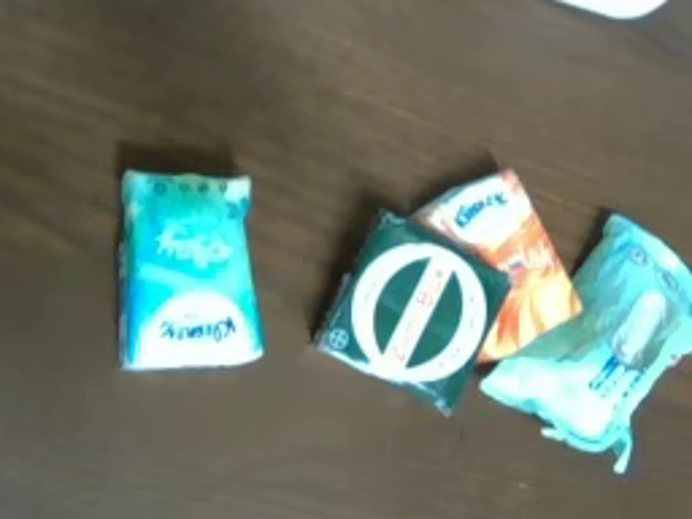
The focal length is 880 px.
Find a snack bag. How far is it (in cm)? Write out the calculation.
Pixel: (485, 217)
Edge pixels: (465, 187), (534, 337)
Apparent span = sqrt((534 - 465)**2 + (337 - 187)**2) = 165 px
Real span ~ 7.2 cm
Distance = focal length * real span / apparent span = 880 * 7.2 / 165 = 38.4 cm
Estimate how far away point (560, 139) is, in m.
0.452
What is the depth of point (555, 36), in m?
0.465
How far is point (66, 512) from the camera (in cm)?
33.0
